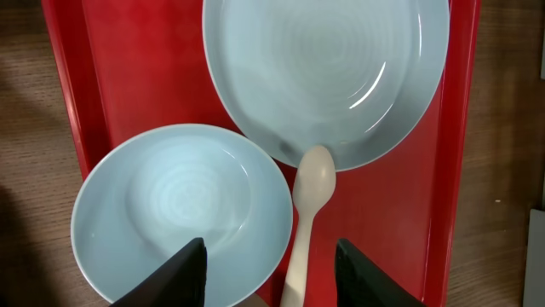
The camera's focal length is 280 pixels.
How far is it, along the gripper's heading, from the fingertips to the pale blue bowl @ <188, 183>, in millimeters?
96 millimeters.

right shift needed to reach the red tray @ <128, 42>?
No.

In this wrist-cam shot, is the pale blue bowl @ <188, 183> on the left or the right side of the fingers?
Left.

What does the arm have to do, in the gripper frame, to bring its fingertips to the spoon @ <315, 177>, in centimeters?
3.0 centimeters to the right, then 2.7 centimeters down, then 9.5 centimeters forward.

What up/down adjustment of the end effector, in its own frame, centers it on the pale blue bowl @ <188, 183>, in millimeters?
33 millimeters down.

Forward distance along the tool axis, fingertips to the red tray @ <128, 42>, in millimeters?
110 millimeters.

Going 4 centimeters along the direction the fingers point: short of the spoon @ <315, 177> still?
Yes.

